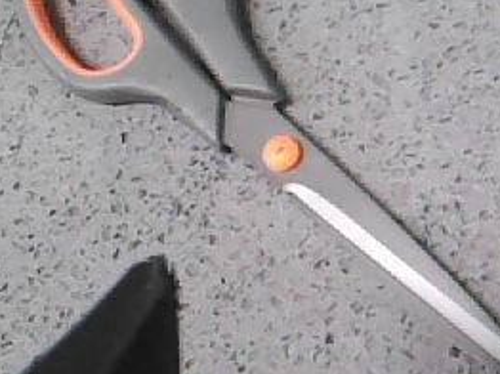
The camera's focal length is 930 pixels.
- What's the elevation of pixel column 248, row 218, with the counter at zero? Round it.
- 0 centimeters.
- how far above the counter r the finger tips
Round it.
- 10 centimeters.
